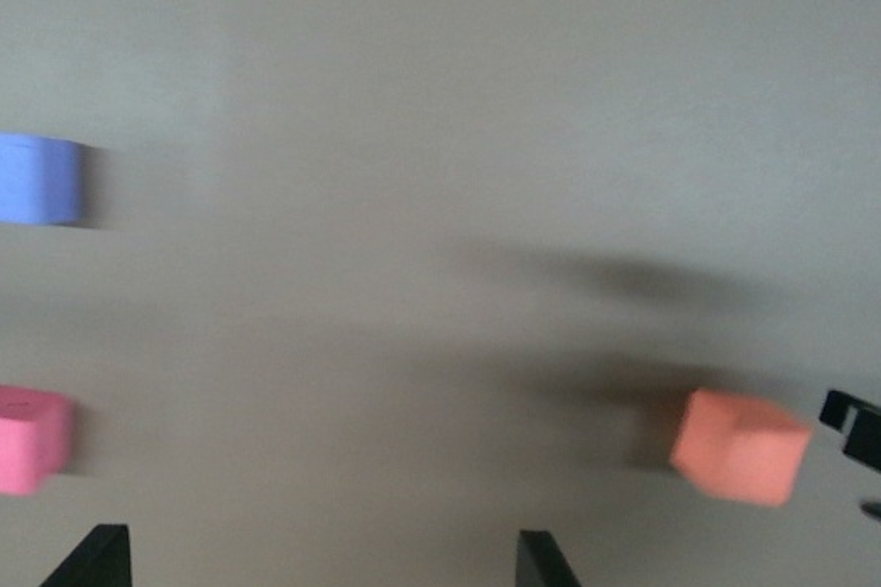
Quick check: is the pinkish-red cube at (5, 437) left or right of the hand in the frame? left
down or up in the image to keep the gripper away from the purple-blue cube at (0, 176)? down
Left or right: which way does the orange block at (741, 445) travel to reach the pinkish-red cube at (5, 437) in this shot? left
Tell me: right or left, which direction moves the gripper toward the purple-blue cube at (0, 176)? left
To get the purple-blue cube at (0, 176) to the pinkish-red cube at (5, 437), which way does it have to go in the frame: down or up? down
